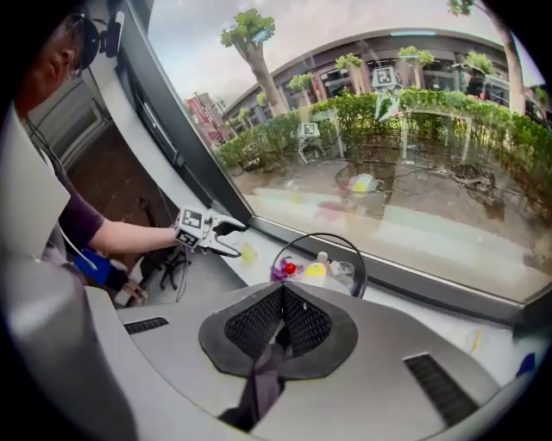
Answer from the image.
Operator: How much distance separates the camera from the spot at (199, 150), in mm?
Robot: It's about 527 millimetres away.
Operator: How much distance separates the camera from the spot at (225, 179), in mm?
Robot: It's about 663 millimetres away.
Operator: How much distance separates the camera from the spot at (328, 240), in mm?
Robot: It's about 537 millimetres away.
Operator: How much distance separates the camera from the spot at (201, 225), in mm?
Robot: It's about 331 millimetres away.
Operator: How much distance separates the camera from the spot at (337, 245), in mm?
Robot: It's about 504 millimetres away.
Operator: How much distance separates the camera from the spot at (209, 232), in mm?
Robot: It's about 353 millimetres away.
